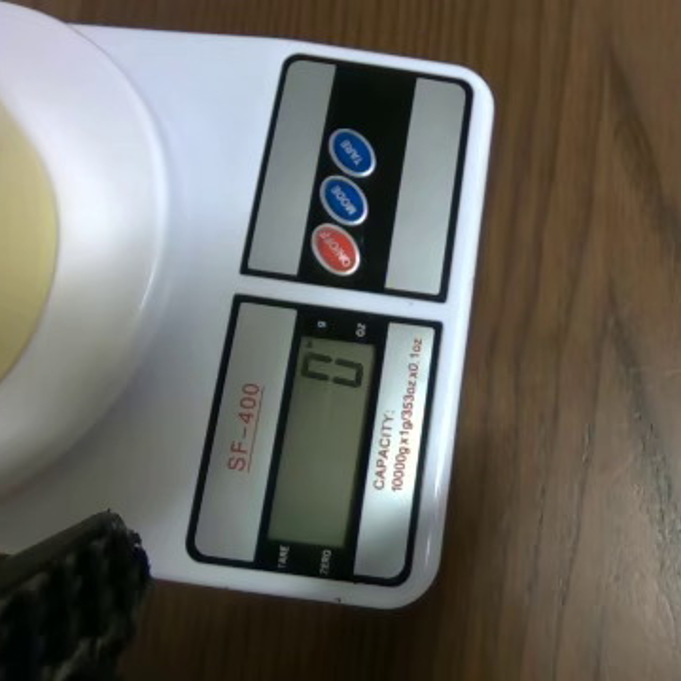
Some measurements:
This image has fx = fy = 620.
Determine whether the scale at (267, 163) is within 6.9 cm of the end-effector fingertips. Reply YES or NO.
NO

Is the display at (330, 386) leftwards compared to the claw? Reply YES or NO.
YES

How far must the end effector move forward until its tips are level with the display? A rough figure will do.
Roughly 7 cm

